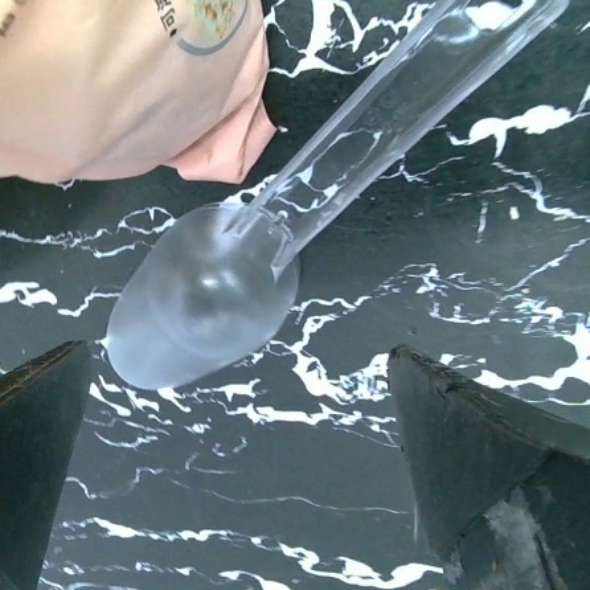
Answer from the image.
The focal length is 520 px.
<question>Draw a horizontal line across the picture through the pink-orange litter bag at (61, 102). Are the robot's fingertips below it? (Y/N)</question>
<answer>Y</answer>
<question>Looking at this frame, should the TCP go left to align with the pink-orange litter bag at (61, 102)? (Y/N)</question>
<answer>Y</answer>
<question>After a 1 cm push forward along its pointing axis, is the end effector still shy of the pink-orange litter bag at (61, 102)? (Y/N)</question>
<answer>Y</answer>
